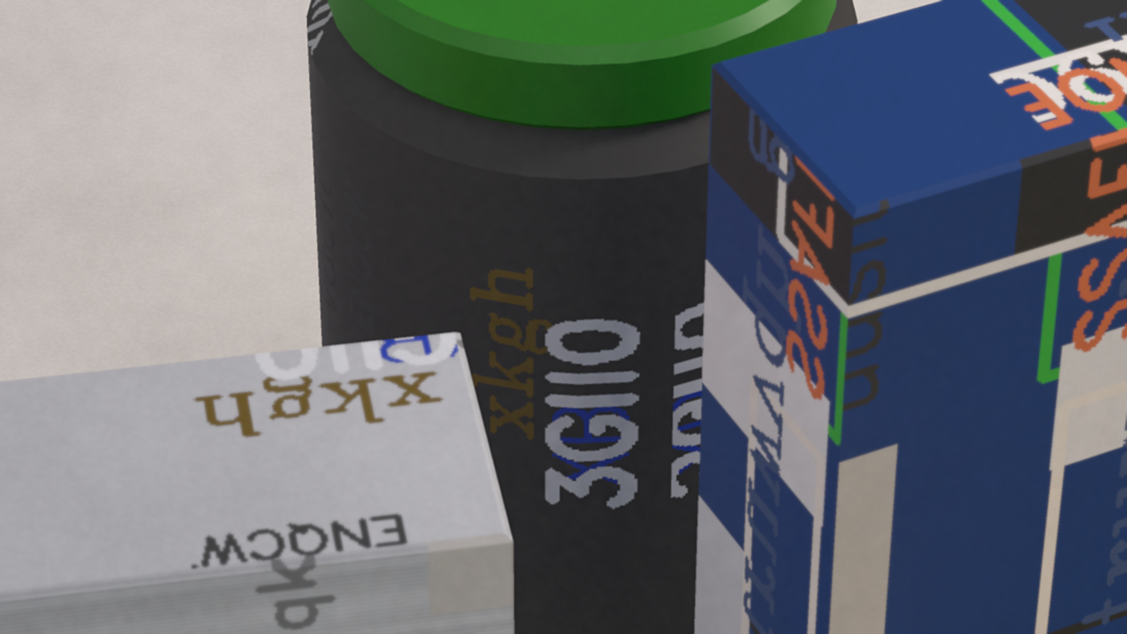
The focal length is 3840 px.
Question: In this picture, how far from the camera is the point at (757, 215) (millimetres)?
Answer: Approx. 481 mm.

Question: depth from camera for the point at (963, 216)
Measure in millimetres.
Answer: Approx. 464 mm.

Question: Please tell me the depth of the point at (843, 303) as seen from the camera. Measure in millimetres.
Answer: Approx. 465 mm.

